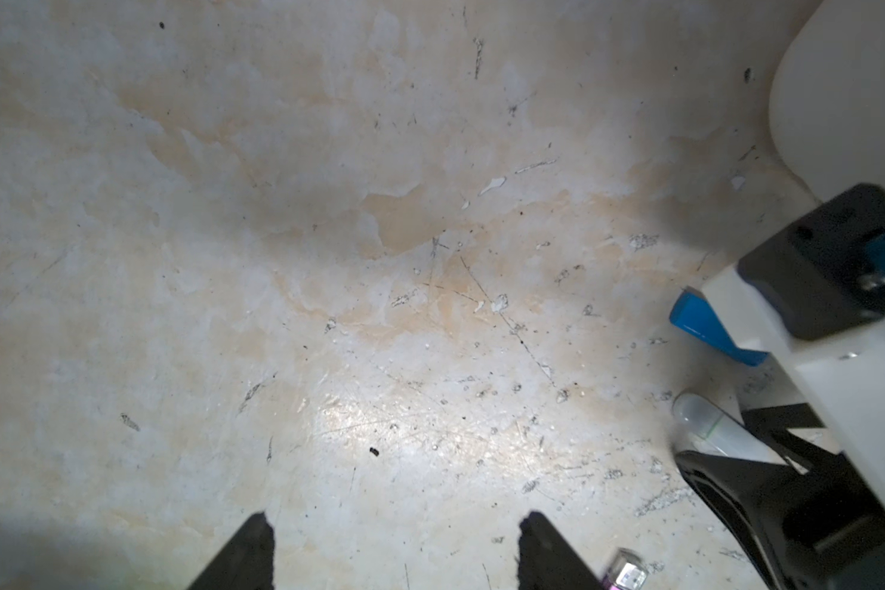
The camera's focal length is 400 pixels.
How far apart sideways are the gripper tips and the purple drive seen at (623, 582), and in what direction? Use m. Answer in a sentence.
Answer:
The lateral shift required before the jaws line up with the purple drive seen at (623, 582) is 0.118 metres right.
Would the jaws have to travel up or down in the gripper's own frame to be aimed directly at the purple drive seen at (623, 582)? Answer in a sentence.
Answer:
In the gripper frame, the vertical direction toward the purple drive seen at (623, 582) is down.
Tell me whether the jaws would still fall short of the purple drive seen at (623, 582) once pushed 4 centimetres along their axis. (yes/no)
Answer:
Yes
